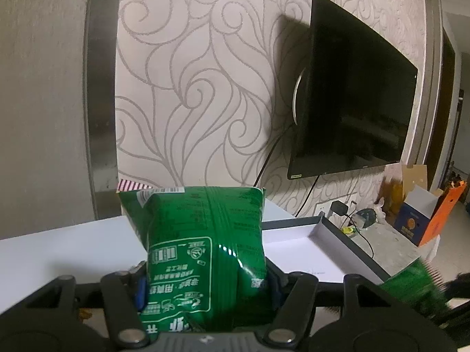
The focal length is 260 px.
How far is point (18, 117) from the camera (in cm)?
33.4
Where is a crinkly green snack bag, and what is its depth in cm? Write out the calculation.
Position in the image: (200, 235)
Edge pixels: (147, 262), (263, 254)
Span in the image = sqrt((263 - 147)**2 + (262 - 254)**2) = 116 px
Physical span ~ 5.2 cm
Depth = focal length * physical span / span in the image = 260 * 5.2 / 116 = 11.7 cm
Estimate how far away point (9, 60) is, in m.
0.280
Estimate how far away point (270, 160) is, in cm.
72.2
